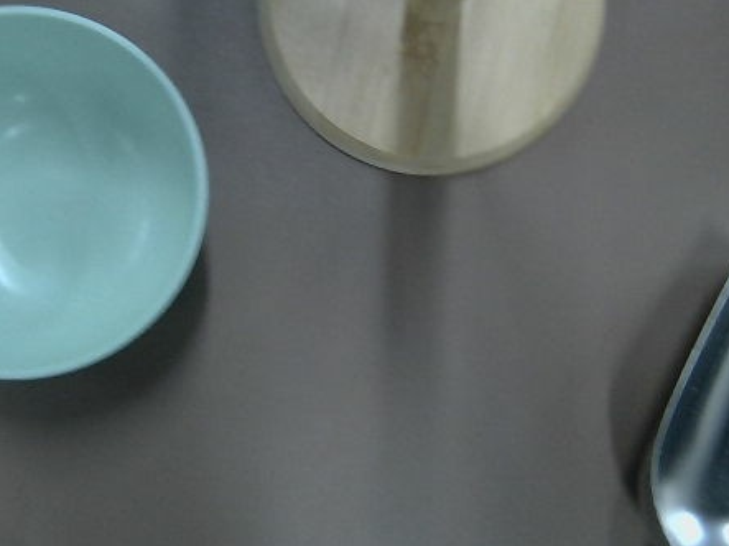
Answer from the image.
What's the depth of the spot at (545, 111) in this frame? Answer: About 33.6 centimetres.
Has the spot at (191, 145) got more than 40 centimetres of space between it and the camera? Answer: No.
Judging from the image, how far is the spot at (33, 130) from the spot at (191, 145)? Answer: They're about 9.1 centimetres apart.
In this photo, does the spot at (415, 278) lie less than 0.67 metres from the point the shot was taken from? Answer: Yes.
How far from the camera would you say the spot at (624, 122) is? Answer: The depth is 35.0 centimetres.
